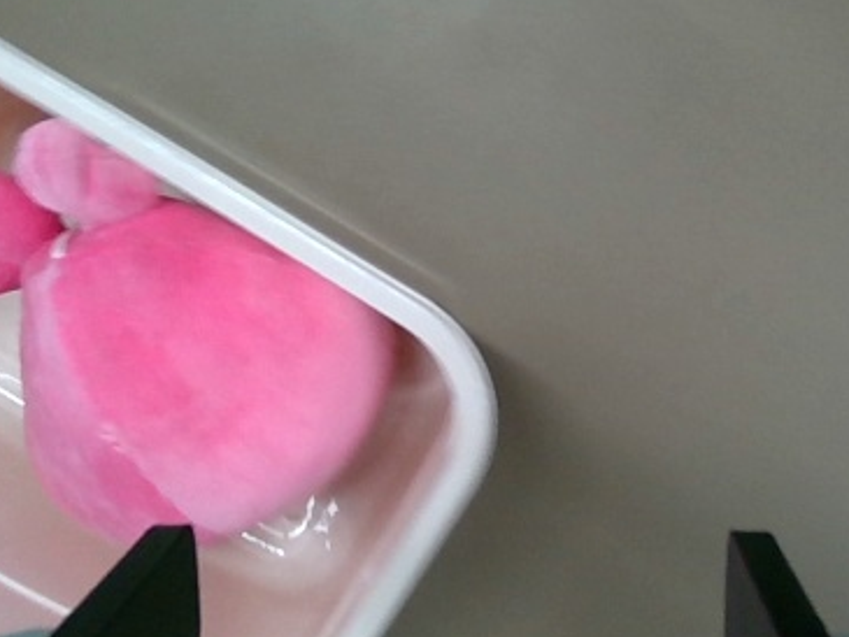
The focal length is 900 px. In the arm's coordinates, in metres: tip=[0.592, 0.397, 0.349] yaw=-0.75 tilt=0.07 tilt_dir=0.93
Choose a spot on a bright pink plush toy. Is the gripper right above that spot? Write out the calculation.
Bright pink plush toy: at (208, 380)
Where the gripper would land: (512, 305)
Error right in the picture ≈ -0.127 m
Error up in the picture ≈ -0.013 m
Picture right, in the arm's axes = (cos(yaw), sin(yaw)) = (cos(-0.75), sin(-0.75)) = (0.732, -0.682)
Picture up, in the arm's axes = (-sin(yaw), cos(yaw)) = (0.682, 0.732)
Move = error right × picture right + error up × picture up = -0.127 × (0.732, -0.682) + (-0.013) × (0.682, 0.732) = (-0.102, 0.077) m
New position = tip + move = (0.592, 0.397) + (-0.102, 0.077) = (0.490, 0.474) m
Length of the move = √((-0.102)² + 0.077²) = 0.128 m
Lined up (within 0.02 m)? 0.128 ≥ 0.02, so no
